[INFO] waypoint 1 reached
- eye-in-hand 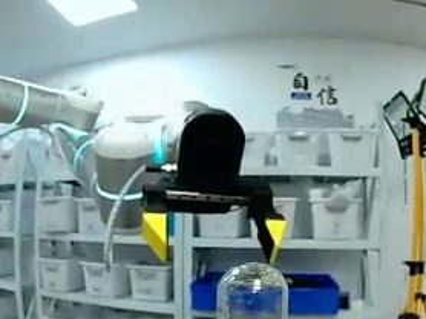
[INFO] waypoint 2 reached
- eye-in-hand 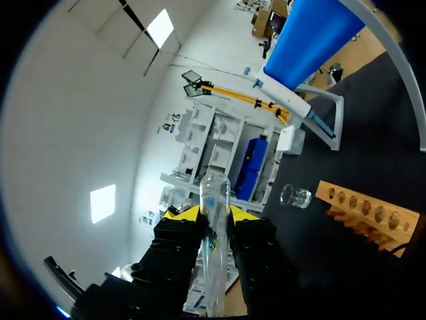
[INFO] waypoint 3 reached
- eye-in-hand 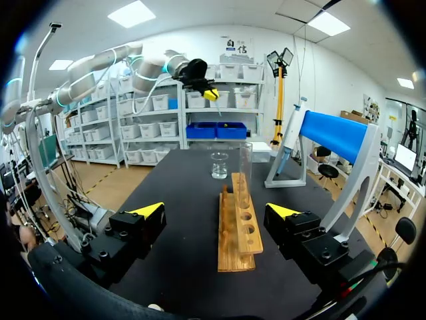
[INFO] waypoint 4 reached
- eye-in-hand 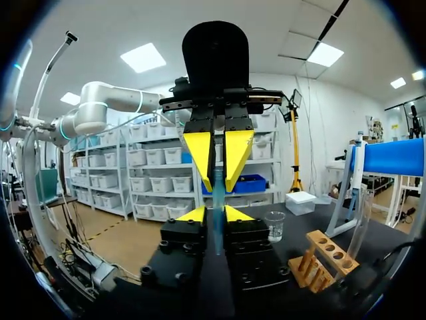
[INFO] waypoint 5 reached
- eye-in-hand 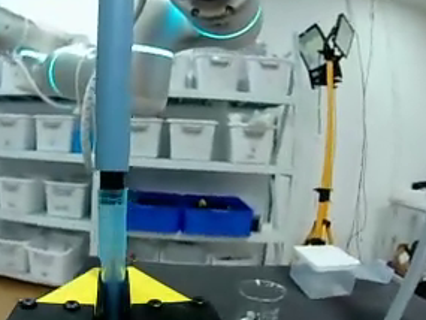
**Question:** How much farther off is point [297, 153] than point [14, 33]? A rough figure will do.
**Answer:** 1.4 m

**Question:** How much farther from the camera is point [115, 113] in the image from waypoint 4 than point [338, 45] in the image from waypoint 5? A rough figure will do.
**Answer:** 0.8 m

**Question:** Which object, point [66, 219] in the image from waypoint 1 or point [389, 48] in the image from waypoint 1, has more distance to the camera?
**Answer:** point [389, 48] in the image from waypoint 1

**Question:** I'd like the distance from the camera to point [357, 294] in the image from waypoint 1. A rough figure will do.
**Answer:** 2.0 m

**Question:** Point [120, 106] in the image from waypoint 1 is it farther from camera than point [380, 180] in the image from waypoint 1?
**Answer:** yes

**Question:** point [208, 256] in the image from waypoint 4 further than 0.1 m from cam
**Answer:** yes

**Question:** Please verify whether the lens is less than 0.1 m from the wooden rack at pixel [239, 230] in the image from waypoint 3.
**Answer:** no

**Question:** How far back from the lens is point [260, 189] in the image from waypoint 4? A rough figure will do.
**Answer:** 1.7 m

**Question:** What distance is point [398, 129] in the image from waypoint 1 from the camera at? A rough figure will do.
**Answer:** 1.9 m

